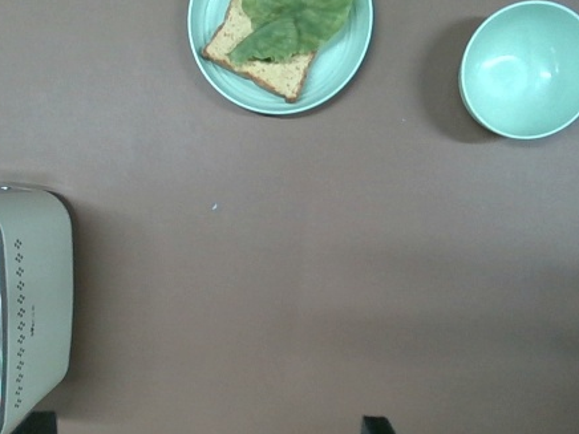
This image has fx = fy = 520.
Where along the depth axis is the point at (526, 362), counting from the camera? Give it in centimetres.
62.1

The point at (149, 138) — depth? Give it in centimetres.
59.3

How much distance separates the camera from the point at (256, 27)? Give it in centimetres.
56.4

camera to the point at (396, 316) distance pls
Give it in centimetres.
61.4

Let me know the depth of the point at (502, 254). Give it in centimetres.
61.2

